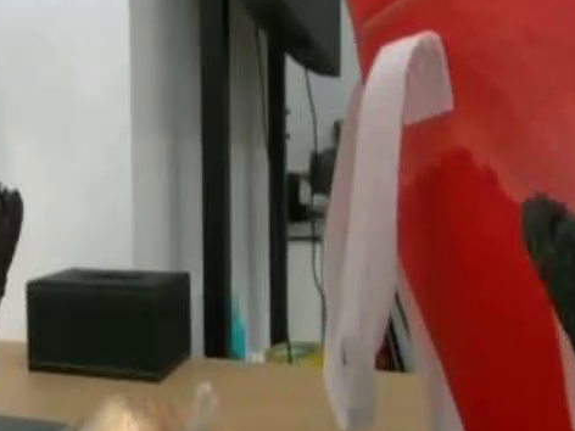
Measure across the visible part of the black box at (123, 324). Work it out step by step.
Physical span ≈ 22.4 cm
Edges: (28, 321), (190, 327)
Span in the image = sqrt((190 - 28)^2 + (327 - 321)^2) = 162 px
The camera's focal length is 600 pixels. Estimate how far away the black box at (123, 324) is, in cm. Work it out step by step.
Distance = focal length * physical span / span in the image = 600 * 22.4 / 162 = 83.0 cm
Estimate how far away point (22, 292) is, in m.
0.974
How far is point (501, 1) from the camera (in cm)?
19.5
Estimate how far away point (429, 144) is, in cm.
22.3
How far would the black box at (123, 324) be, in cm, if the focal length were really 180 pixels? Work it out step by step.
Distance = focal length * physical span / span in the image = 180 * 22.4 / 162 = 24.9 cm
